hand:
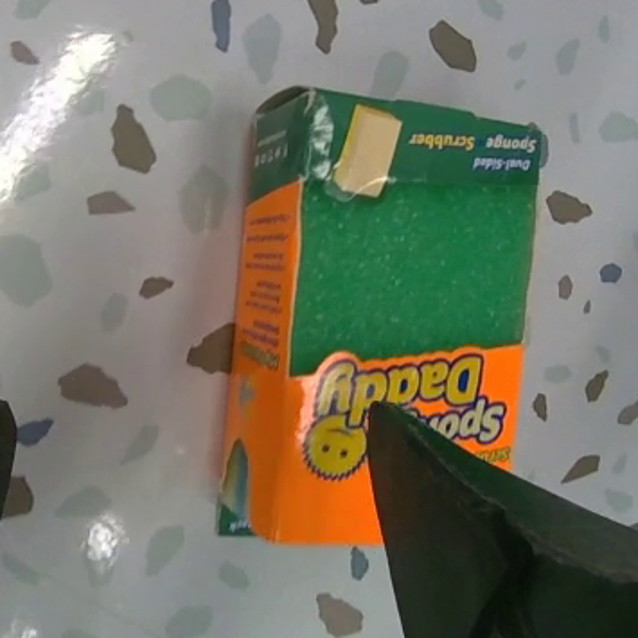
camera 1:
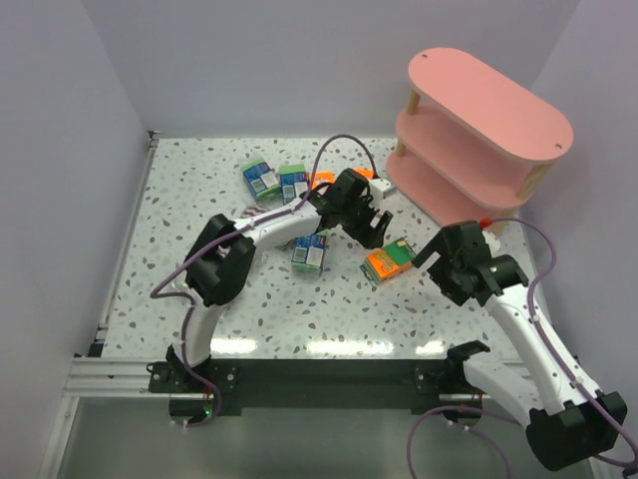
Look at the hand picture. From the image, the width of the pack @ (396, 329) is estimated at 81 mm.
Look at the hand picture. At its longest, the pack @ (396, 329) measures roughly 115 mm.
